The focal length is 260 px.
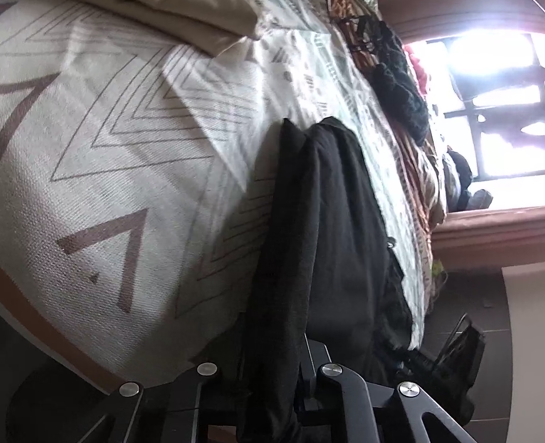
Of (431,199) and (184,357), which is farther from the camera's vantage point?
(431,199)

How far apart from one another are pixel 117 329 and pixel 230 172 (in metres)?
0.108

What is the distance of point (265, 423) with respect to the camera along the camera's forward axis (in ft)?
0.217

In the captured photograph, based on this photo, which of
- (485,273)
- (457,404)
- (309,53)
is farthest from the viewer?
(485,273)

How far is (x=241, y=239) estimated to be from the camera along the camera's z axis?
153mm

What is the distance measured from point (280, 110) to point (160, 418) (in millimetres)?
234

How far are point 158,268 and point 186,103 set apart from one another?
3.62 inches

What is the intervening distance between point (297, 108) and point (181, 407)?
0.853 ft

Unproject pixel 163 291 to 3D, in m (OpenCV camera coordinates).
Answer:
(-0.049, 0.031, 0.104)

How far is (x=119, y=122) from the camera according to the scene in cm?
9.5

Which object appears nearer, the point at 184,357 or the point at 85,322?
the point at 85,322

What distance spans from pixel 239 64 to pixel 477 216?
2.002 m

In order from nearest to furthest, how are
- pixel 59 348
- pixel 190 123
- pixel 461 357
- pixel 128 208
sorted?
pixel 59 348 → pixel 128 208 → pixel 190 123 → pixel 461 357

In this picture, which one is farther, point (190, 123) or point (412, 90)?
point (412, 90)

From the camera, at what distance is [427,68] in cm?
136.6

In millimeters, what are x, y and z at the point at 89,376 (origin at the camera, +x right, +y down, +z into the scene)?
(-76, 61, 70)

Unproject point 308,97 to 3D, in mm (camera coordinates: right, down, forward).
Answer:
(46, -160, 297)

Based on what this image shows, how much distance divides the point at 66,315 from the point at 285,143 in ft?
0.604

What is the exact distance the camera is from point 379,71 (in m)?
0.708

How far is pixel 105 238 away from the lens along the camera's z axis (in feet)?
0.278

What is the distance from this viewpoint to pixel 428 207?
114.5cm

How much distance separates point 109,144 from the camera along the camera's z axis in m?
0.090

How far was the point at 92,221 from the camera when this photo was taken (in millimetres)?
81
